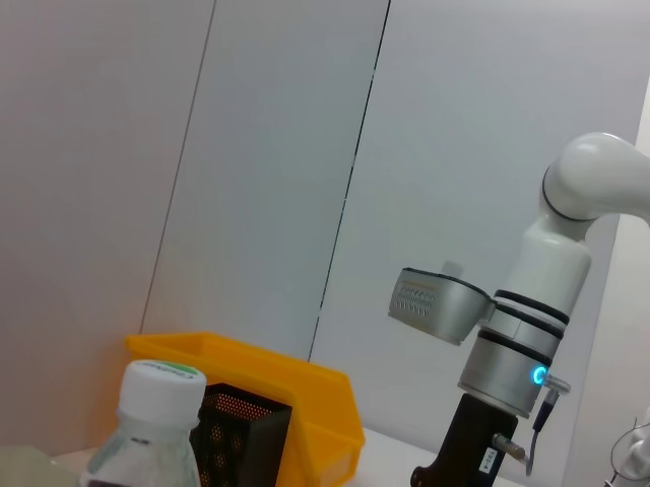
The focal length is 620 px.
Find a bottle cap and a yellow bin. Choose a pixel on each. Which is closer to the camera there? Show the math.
Bottle cap: at (160, 393), depth ≈ 23.5 cm
Yellow bin: at (326, 440), depth ≈ 65.1 cm
Depths: 23.5 < 65.1
Closer: bottle cap
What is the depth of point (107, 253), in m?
0.588
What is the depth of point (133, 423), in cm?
23.7
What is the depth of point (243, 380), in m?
0.554
